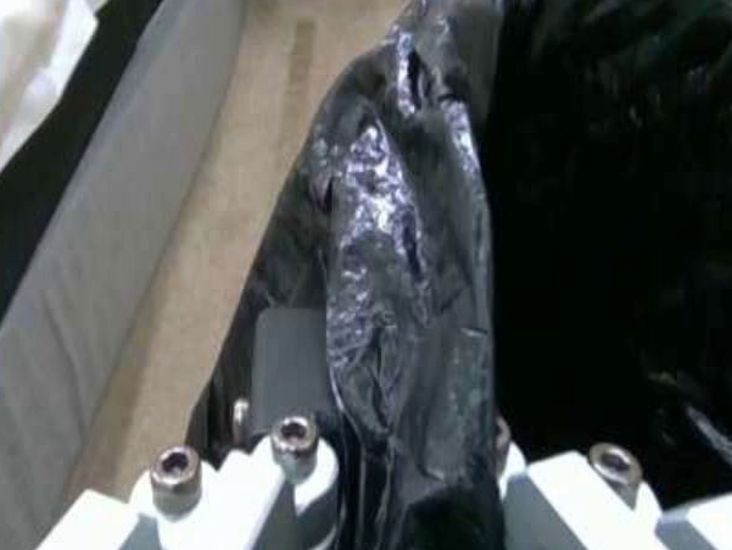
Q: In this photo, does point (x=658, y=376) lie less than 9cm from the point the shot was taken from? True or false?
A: false
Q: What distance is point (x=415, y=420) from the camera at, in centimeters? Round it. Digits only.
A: 10
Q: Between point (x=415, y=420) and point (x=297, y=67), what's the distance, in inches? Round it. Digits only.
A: 44
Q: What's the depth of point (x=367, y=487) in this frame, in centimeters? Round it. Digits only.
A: 10
